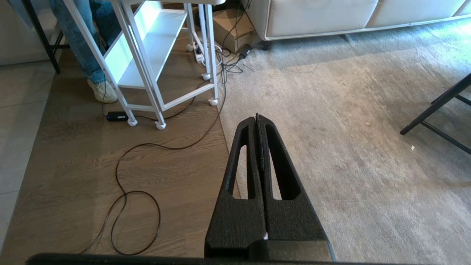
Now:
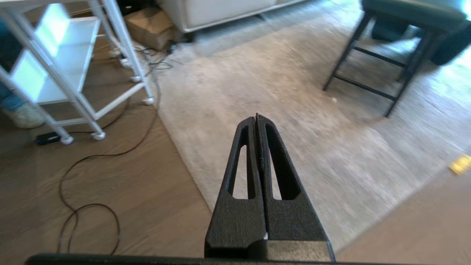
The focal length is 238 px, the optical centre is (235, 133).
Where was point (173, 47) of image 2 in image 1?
[248, 52]
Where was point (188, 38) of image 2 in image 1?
[265, 46]
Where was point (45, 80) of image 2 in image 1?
[129, 64]
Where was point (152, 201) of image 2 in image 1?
[195, 204]
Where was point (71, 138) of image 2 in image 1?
[136, 121]
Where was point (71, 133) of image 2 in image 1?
[137, 116]
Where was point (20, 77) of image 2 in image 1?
[111, 59]
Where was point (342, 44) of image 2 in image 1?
[434, 85]
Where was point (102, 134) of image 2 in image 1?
[164, 124]
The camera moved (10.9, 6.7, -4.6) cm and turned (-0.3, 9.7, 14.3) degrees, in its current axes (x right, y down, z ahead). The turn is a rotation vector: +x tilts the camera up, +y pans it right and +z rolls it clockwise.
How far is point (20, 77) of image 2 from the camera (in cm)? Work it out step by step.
In image 1: (111, 59)
Lens distortion: small
With the camera's turn undone = (111, 59) rotated by (0.3, -9.7, -14.3) degrees = (37, 91)
Shift in x = 37 - 20 = 17 px
Pixels from centre = 37 - 235 = -198 px
Depth = (focal length × move right - pixels from centre × move ahead) / shift = (238 × 10.9 - (-198) × (-4.6)) / 17 = (2594.2 - 910.8) / 17 = 1683.4 / 17 = 99.0 cm
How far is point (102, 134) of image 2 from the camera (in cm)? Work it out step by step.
In image 1: (164, 124)
Lens distortion: small
With the camera's turn undone = (164, 124) rotated by (0.3, -9.7, -14.3) degrees = (118, 146)
Shift in x = 118 - 102 = 16 px
Pixels from centre = 118 - 235 = -117 px
Depth = (focal length × move right - pixels from centre × move ahead) / shift = (238 × 10.9 - (-117) × (-4.6)) / 16 = (2594.2 - 538.2) / 16 = 2056 / 16 = 128.5 cm
